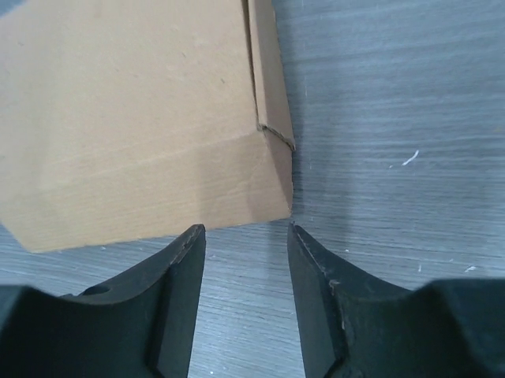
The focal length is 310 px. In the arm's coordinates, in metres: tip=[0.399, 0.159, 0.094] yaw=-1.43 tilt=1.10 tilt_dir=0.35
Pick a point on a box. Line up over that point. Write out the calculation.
Box: pixel (146, 122)
Going straight down, the gripper lands at: (287, 236)
Gap right in the picture ≈ -0.076 m
Gap up in the picture ≈ 0.074 m
Picture right, in the arm's axes = (cos(yaw), sin(yaw)) = (cos(-1.43), sin(-1.43)) = (0.140, -0.990)
Picture up, in the arm's axes = (-sin(yaw), cos(yaw)) = (0.990, 0.140)
Move = gap right × picture right + gap up × picture up = -0.076 × (0.140, -0.990) + 0.074 × (0.990, 0.140) = (0.063, 0.086) m
Target = tip + move = (0.399, 0.159) + (0.063, 0.086) = (0.462, 0.245) m
Distance to move = √(0.063² + 0.086²) = 0.107 m
Lined up before moving (within 0.02 m)? 0.107 ≥ 0.02, so no
